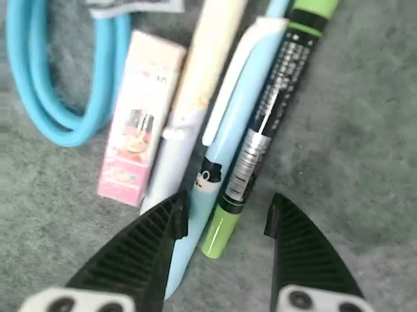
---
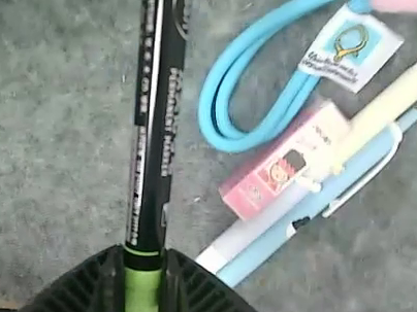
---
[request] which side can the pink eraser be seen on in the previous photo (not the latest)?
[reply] Left
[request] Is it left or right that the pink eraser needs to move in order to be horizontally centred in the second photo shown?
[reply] Left
